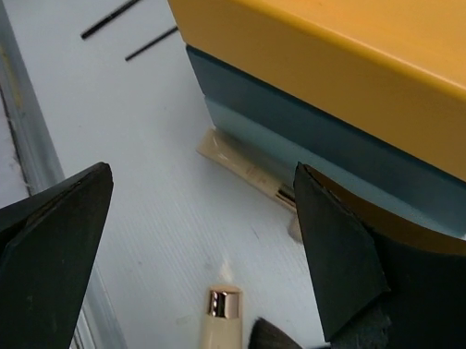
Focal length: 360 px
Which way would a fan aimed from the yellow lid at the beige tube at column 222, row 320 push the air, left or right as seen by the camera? left
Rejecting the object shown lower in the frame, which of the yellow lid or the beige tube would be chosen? the yellow lid
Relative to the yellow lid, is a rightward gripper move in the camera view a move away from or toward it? toward
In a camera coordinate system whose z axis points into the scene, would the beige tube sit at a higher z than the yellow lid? yes
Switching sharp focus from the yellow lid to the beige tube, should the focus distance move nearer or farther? farther
